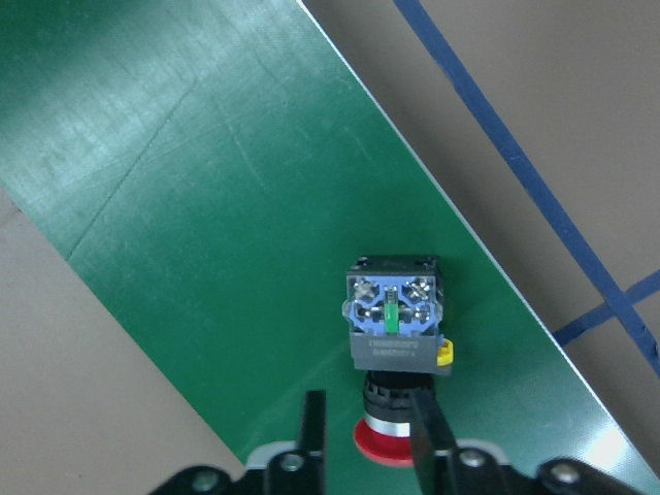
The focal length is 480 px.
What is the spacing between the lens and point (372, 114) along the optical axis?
18.8 centimetres

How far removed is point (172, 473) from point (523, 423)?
23.3 centimetres

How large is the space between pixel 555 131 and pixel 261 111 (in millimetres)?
153

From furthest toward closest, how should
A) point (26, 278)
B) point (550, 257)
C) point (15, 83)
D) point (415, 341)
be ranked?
1. point (26, 278)
2. point (550, 257)
3. point (15, 83)
4. point (415, 341)

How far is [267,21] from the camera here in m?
0.185

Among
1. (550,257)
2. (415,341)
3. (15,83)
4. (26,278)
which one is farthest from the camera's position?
(26,278)

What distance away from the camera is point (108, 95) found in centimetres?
19.8

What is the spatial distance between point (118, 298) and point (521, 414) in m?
0.185

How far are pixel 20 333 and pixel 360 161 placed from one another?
10.24 inches

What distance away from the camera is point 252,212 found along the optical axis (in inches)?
7.93

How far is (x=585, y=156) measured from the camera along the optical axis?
248mm

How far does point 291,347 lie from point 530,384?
0.341 ft

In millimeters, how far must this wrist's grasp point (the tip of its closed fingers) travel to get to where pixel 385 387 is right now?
28

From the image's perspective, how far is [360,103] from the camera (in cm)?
18.8

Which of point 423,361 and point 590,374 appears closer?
point 423,361

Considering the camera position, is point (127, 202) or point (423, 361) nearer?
point (423, 361)

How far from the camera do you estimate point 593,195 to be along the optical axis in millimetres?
251

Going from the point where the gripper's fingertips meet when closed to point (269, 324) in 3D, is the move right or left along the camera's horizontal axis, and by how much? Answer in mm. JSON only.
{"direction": "left", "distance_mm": 39}

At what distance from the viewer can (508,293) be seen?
7.76 inches

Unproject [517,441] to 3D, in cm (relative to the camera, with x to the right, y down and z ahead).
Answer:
(8.1, 8.5, 21.0)

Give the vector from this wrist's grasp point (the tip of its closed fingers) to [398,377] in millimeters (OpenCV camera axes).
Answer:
(14, -7, 26)

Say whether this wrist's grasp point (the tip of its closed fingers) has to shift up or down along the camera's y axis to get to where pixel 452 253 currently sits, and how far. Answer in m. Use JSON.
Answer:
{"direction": "up", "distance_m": 0.055}

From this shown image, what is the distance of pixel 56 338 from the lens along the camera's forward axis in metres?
0.307

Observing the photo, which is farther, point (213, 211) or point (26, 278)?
point (26, 278)

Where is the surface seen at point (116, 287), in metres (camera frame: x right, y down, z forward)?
(-0.097, 0.018, 0.214)

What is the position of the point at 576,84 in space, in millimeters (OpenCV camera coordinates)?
(123, -82, 241)

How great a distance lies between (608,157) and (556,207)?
0.036m
